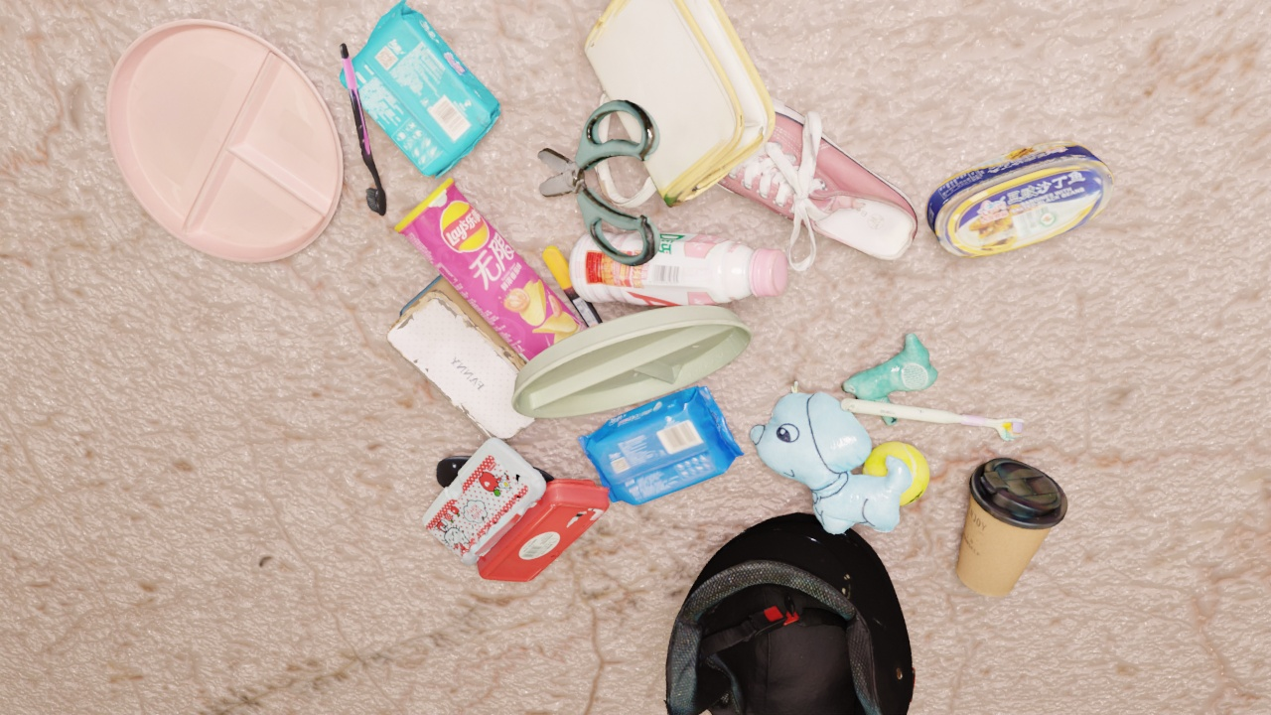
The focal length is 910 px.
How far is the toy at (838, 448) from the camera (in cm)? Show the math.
Opposite edges: (773, 408), (895, 527)
Real span across the view ≈ 17.0 cm
Apparent span = √((895 − 773)² + (527 − 408)²) = 170 px
Depth = focal length × real span / apparent span = 910 × 17.0 / 170 = 91.0 cm
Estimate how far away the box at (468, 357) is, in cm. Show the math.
Opposite edges: (408, 302), (530, 424)
Real span across the view ≈ 17.5 cm
Apparent span = √((530 − 408)² + (424 − 302)²) = 173 px
Depth = focal length × real span / apparent span = 910 × 17.5 / 173 = 92.1 cm
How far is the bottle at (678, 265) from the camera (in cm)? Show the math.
Opposite edges: (569, 269), (788, 269)
Real span across the view ≈ 19.6 cm
Apparent span = 788 − 569 = 219 px
Depth = focal length × real span / apparent span = 910 × 19.6 / 219 = 81.4 cm
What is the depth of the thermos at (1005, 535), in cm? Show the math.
Opposite edges: (1041, 470), (961, 581)
Real span across the view ≈ 14.0 cm
Apparent span = √((1041 − 961)² + (581 − 470)²) = 137 px
Depth = focal length × real span / apparent span = 910 × 14.0 / 137 = 93.0 cm
